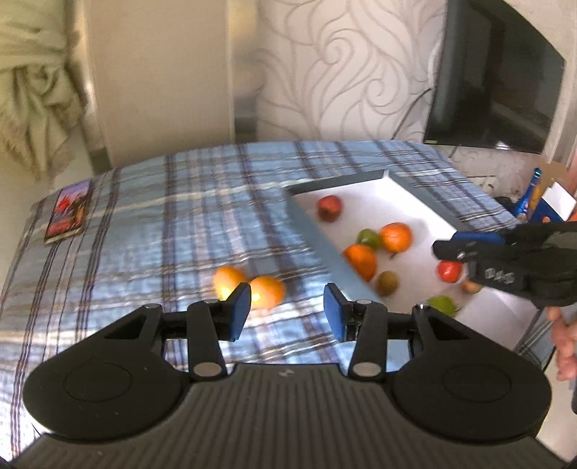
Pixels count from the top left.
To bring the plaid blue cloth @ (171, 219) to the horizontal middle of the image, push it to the right.
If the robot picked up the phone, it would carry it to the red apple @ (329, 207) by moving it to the right in the frame.
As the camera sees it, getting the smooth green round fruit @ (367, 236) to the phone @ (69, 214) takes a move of 45 centimetres to the left, 3 centimetres up and 5 centimetres forward.
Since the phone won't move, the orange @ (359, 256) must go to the left in the image to meet it.
